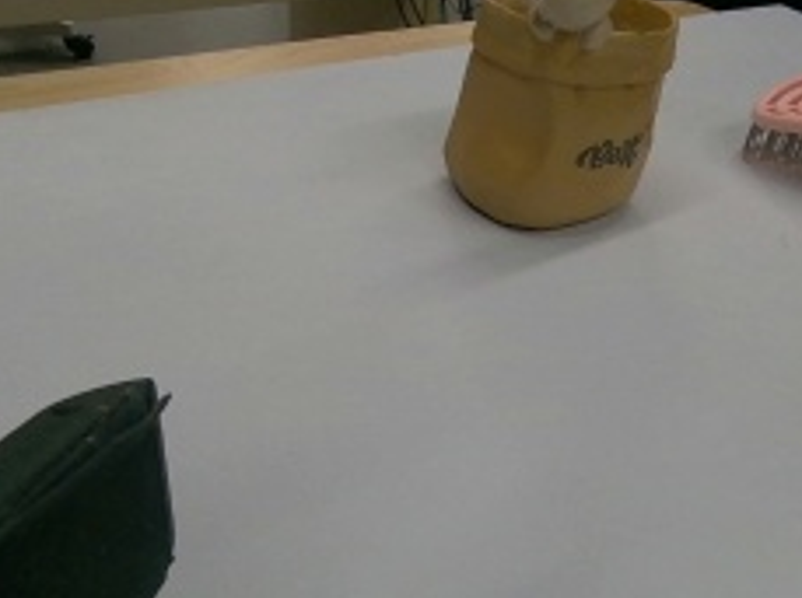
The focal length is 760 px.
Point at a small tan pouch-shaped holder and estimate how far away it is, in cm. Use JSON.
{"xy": [548, 148], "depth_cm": 28.1}
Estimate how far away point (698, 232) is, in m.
0.323
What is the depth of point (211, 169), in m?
0.319
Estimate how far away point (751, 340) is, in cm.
26.7
